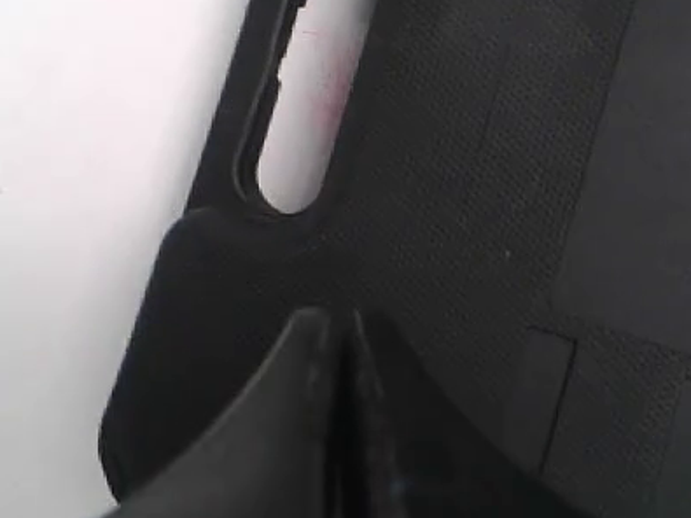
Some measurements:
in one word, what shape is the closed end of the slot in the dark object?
rounded
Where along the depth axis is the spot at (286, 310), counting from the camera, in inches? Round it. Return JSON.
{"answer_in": 9}
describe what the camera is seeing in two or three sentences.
a black, plastic-looking object with a textured surface and some smooth panels fills most of the view, with a long slot cut through it near the top. behind it is a plain whitish surface with a faint reddish smudge showing through the slot. the blurry dark tips of the gripper poke in from the bottom.
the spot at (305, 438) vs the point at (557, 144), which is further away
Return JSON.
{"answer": "point at (557, 144)"}
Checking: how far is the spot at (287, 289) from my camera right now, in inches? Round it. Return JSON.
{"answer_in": 9}
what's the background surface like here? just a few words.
a plain whitish surface
